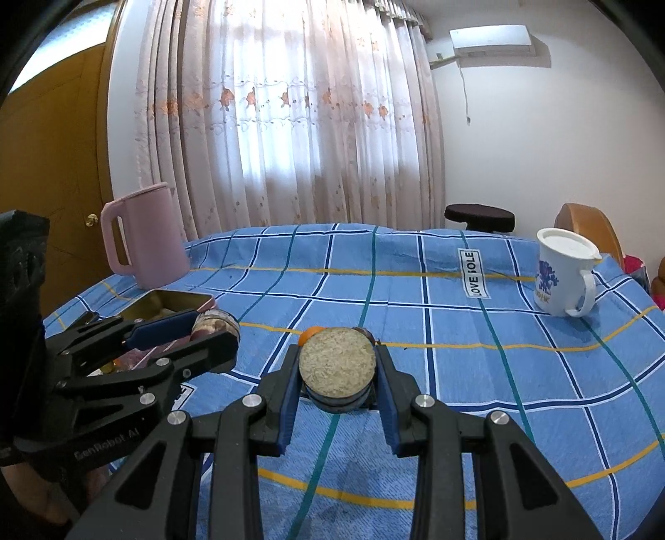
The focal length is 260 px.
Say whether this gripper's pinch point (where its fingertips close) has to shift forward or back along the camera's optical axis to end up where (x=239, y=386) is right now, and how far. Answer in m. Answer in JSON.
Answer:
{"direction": "forward", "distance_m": 0.083}

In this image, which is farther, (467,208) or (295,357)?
(467,208)

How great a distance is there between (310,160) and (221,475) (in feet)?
4.885

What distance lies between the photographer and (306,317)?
0.309m

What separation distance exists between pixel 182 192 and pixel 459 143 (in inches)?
91.99

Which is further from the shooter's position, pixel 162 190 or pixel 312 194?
pixel 312 194

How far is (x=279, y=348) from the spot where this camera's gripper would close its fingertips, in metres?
0.146

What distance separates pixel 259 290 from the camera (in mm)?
395

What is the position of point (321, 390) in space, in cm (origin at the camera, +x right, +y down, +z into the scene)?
(-0.6, 4.1, 9.5)

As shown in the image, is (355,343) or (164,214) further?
(164,214)

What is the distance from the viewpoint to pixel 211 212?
104.6cm

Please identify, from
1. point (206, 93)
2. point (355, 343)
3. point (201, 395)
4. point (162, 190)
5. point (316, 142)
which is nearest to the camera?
point (355, 343)

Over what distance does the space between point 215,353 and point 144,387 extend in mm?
49

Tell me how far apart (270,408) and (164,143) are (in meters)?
1.179

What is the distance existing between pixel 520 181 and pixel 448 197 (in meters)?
0.775

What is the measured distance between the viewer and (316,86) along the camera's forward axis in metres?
1.164

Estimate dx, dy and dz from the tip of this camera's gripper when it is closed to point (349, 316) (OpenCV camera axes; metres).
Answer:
(0.016, 0.000, 0.175)

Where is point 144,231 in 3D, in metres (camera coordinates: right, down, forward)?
(-0.396, -0.113, 0.412)

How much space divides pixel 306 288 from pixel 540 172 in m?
2.391

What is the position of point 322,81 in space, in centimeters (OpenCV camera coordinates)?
(-7.6, -119.5, 113.2)

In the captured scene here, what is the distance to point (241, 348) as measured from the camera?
26.3 centimetres

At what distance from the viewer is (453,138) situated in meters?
1.977

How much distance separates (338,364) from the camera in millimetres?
102

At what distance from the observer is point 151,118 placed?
684 millimetres

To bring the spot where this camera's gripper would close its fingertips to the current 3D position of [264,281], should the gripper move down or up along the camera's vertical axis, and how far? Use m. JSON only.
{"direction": "up", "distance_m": 0.044}

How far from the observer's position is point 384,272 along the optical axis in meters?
0.391

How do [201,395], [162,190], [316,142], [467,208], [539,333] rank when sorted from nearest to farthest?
[201,395] < [539,333] < [162,190] < [316,142] < [467,208]
